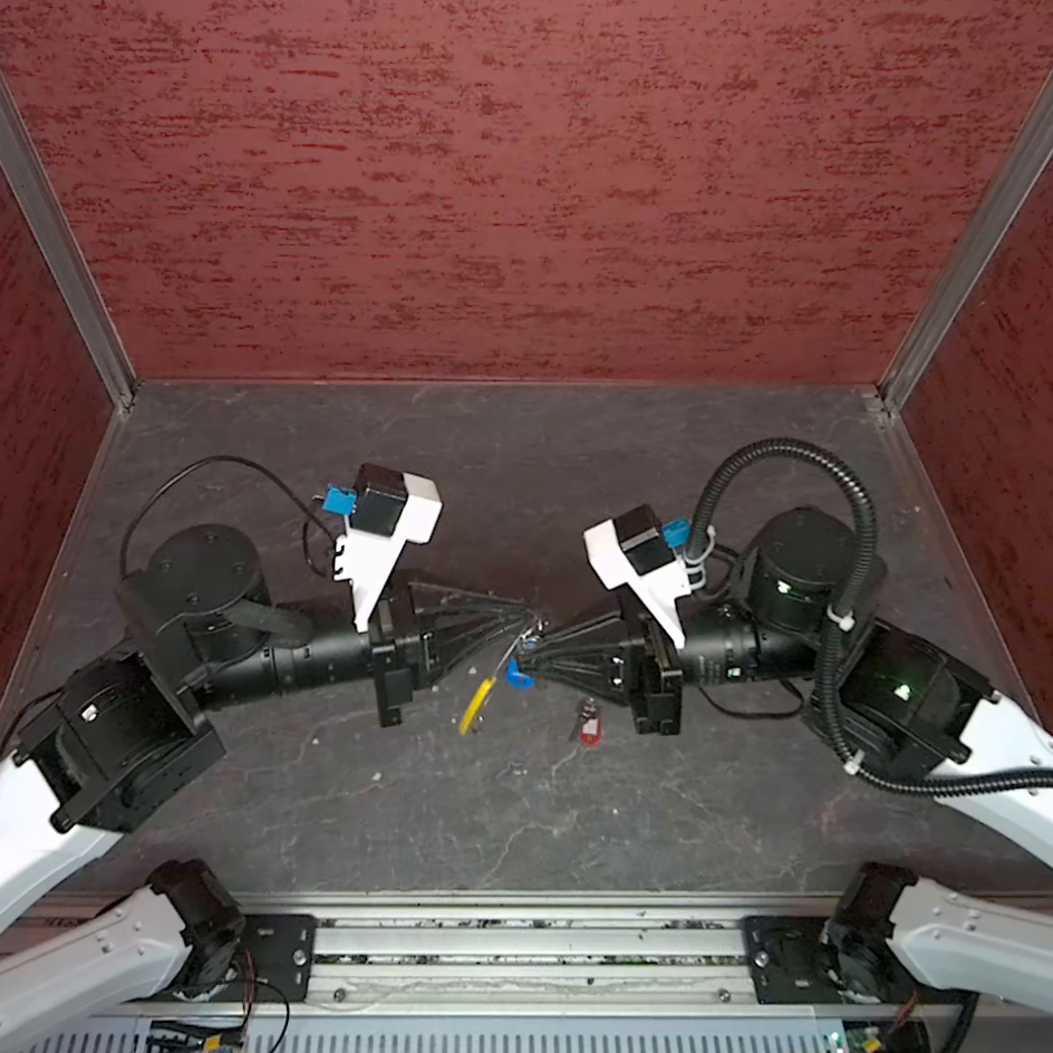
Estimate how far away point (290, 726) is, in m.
0.904
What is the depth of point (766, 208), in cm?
102.9
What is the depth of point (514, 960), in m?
0.767
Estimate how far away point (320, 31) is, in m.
0.863
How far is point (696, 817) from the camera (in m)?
0.842
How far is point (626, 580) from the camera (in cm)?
49.7
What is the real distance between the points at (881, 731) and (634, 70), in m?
0.724
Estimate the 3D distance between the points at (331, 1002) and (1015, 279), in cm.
112.3
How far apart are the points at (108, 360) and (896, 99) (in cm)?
110.2
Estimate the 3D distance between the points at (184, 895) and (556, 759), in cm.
39.3
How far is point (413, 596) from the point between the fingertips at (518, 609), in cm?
7.6
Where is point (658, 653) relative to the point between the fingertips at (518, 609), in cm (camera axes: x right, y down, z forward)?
9.0, 2.7, -0.7
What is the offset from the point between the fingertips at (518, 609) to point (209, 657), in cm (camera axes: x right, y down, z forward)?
-17.1, 1.0, -8.7
